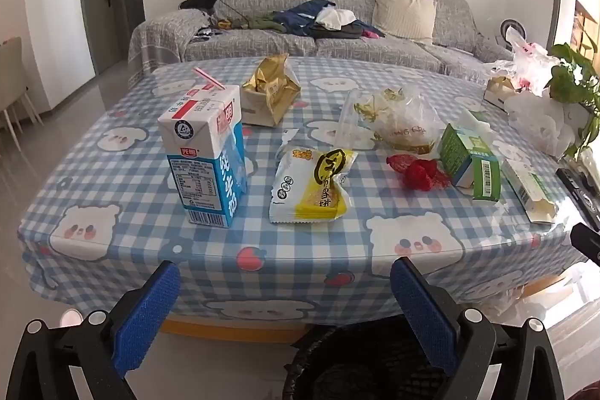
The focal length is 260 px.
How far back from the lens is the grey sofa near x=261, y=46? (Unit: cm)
104 centimeters
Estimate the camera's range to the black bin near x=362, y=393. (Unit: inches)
17 inches
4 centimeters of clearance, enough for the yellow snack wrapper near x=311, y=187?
No
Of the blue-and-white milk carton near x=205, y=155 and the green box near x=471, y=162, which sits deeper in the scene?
The green box
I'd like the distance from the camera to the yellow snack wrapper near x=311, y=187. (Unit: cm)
26 centimeters
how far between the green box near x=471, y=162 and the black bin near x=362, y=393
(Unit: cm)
51 centimeters
